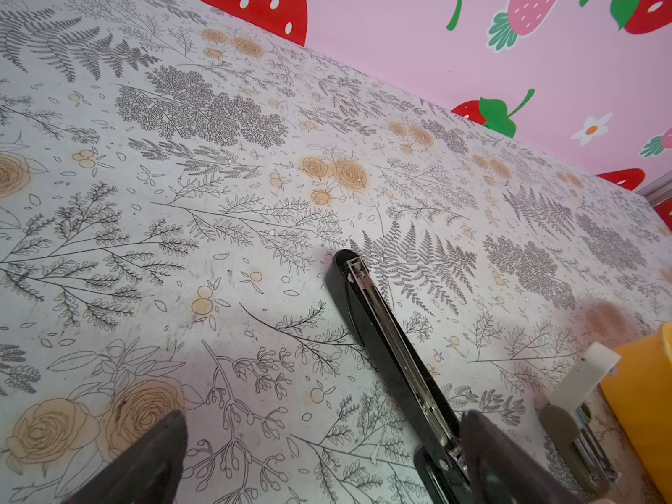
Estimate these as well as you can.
I need the actual distance from pixel 507,17 to pixel 580,372, not the on-screen one.
Answer:
0.484m
I need to know if pixel 507,17 is closer than 0.35m to the camera.
Answer:
Nope
Farther one, pixel 535,51 or pixel 580,372?
Answer:
Pixel 535,51
Depth of pixel 192,414 from the viewer?
Answer:
0.153m
Which object lies further away from the lens, pixel 384,259 or pixel 247,476?
Answer:
Pixel 384,259
how far away is pixel 189,223 from the camera in this shot
Answer:
0.214m
Distance from pixel 247,476 to pixel 192,414?
Answer:
0.044m
